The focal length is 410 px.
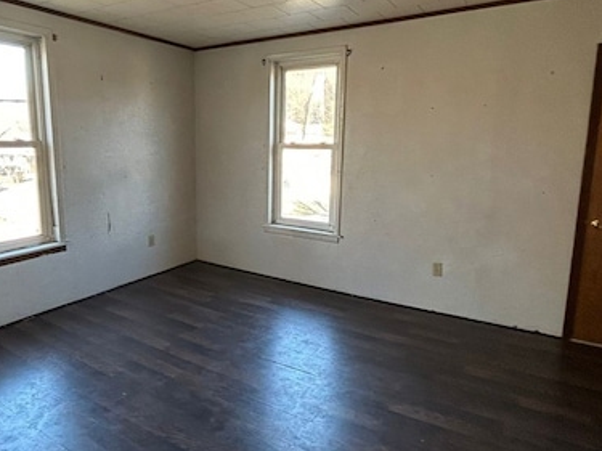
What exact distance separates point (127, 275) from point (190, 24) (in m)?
2.50

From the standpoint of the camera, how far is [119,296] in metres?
3.80

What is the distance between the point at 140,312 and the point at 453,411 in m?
2.46

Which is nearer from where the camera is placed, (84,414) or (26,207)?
(84,414)

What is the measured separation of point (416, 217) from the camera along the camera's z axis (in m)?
3.68

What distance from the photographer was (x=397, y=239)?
3.79 meters

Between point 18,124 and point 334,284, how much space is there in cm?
311

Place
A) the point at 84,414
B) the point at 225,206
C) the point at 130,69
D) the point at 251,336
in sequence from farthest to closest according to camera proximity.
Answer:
1. the point at 225,206
2. the point at 130,69
3. the point at 251,336
4. the point at 84,414

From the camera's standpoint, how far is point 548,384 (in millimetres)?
2733

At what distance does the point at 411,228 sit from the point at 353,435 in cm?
199

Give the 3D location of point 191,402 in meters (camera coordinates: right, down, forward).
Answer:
(-0.63, 0.99, 2.32)

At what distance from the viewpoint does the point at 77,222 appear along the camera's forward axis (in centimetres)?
353

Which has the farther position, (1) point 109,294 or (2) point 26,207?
(1) point 109,294

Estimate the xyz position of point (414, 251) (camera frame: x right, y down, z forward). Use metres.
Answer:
(0.96, 0.21, 3.73)

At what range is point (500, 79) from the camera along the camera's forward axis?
325 cm

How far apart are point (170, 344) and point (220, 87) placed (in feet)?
9.32

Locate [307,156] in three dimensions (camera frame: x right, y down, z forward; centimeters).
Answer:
(4, -71, 420)

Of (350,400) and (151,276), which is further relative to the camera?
(151,276)

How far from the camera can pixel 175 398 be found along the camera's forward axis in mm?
2340

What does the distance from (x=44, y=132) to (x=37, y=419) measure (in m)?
2.24

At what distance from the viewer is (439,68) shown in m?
3.42

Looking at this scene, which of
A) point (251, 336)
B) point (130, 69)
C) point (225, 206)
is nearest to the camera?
point (251, 336)

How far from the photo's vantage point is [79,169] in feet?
11.4
